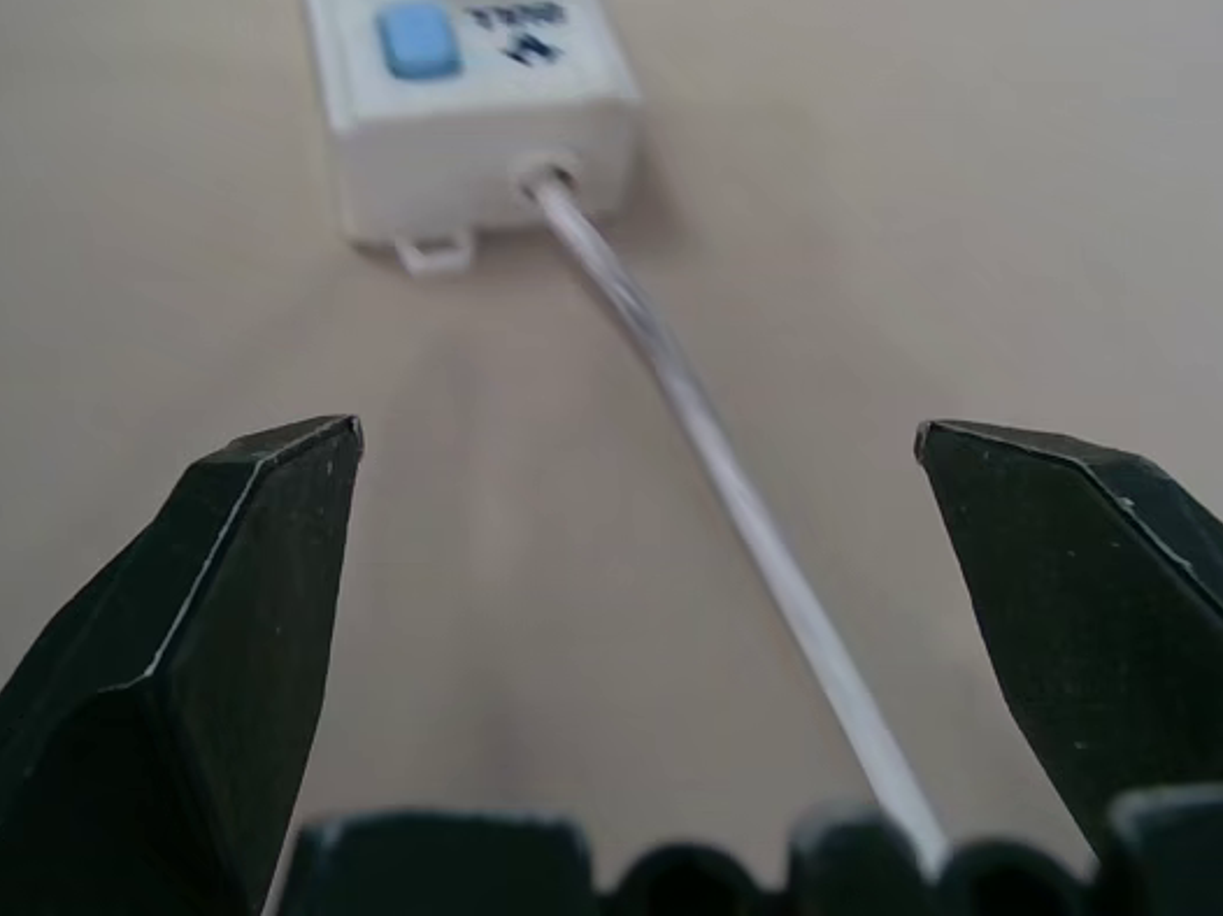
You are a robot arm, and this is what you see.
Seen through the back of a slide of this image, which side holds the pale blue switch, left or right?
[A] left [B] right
[B] right
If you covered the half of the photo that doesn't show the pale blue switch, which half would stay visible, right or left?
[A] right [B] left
[B] left
